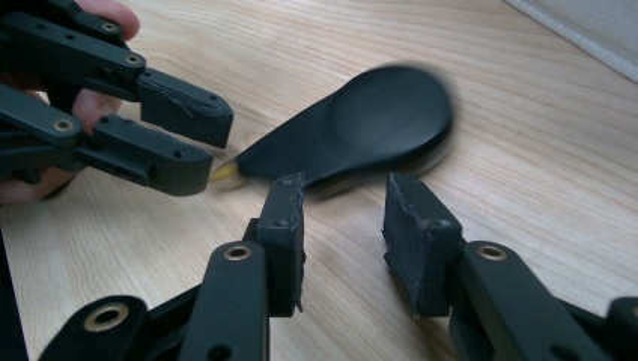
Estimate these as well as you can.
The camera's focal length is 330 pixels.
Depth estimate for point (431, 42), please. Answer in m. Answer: 0.157
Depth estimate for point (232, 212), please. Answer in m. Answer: 0.137
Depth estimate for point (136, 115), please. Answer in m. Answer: 0.206
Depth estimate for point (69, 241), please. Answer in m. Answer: 0.158
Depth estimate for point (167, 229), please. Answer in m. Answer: 0.143
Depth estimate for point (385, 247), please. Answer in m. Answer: 0.107
